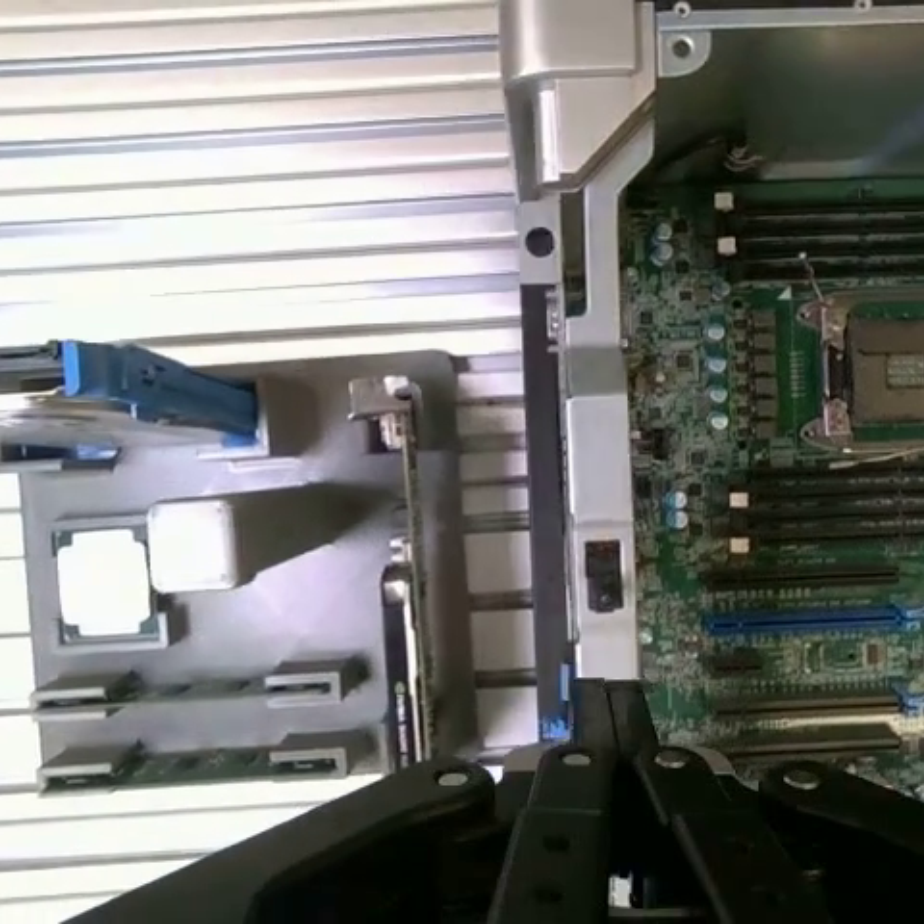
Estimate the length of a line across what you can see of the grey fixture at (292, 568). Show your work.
Real span ≈ 21.5 cm
Edges: (29, 585), (460, 558)
Apparent span = sqrt((460 - 29)^2 + (585 - 558)^2) = 432 px
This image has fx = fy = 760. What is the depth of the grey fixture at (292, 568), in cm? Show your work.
Distance from the camera = focal length * real span / apparent span = 760 * 21.5 / 432 = 37.8 cm
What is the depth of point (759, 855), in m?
0.080
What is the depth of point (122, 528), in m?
0.361
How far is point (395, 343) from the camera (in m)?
0.378
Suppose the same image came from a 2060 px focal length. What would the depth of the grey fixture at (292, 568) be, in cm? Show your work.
Distance from the camera = focal length * real span / apparent span = 2060 * 21.5 / 432 = 102.5 cm
